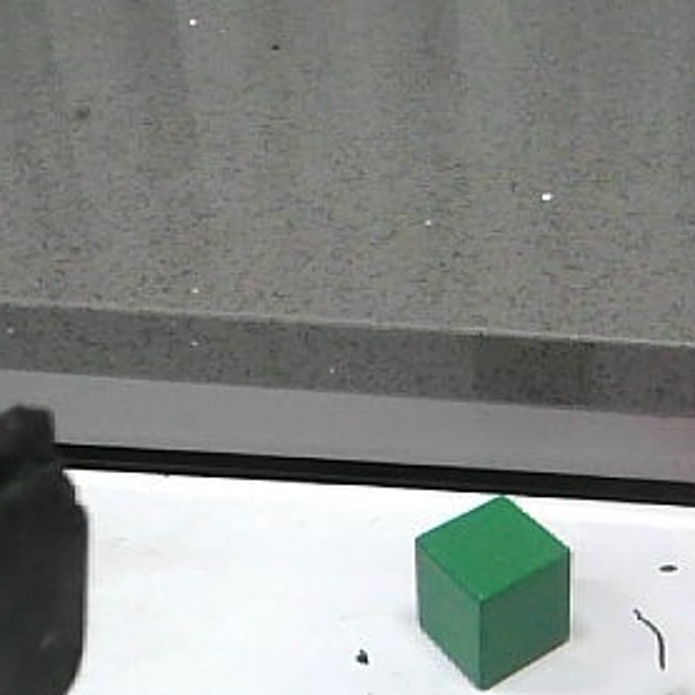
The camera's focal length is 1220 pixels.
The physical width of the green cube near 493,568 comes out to 72 mm.
